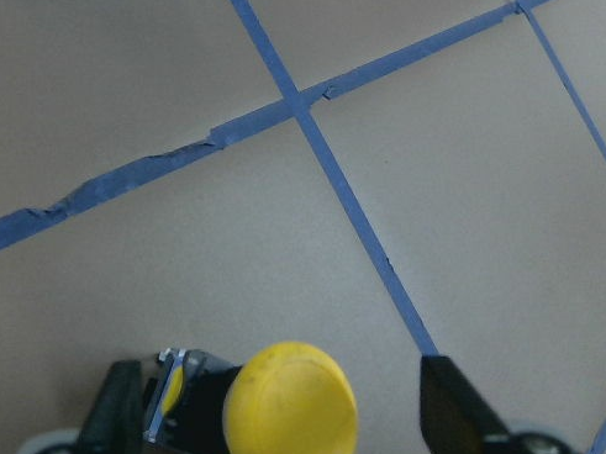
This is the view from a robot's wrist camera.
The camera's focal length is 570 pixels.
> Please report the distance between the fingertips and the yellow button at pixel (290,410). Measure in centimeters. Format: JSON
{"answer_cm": 2.3}
